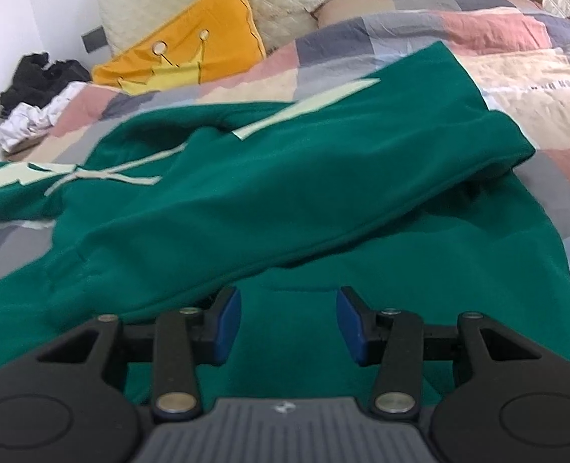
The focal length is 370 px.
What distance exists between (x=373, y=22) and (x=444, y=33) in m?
0.157

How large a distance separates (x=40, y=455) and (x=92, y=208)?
0.389 metres

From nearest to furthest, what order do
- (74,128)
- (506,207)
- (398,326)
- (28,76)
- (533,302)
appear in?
1. (398,326)
2. (533,302)
3. (506,207)
4. (74,128)
5. (28,76)

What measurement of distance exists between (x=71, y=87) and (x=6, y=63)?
394 mm

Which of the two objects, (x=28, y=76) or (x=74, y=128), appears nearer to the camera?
(x=74, y=128)

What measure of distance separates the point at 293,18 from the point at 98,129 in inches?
25.30

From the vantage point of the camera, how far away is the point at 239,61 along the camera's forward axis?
915mm

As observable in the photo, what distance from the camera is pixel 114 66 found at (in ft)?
3.468

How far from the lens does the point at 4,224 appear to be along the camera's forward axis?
0.498 meters

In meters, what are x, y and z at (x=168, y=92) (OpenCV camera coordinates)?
(-0.298, -0.352, 0.874)

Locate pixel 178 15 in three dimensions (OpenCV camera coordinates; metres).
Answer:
(-0.329, -0.654, 0.971)

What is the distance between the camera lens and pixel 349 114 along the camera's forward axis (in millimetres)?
340

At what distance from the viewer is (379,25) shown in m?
0.694

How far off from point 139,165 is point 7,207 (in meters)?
0.272

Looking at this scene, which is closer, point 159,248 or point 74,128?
point 159,248

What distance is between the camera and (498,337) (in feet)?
0.254

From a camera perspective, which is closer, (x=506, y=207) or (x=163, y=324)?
(x=163, y=324)

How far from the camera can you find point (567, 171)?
293mm

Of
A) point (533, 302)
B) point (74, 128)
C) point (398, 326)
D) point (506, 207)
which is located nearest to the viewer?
point (398, 326)

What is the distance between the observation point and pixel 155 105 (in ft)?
2.631

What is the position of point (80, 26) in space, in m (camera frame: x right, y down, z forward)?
(-0.870, -0.845, 1.229)

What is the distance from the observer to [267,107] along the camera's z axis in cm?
43.0
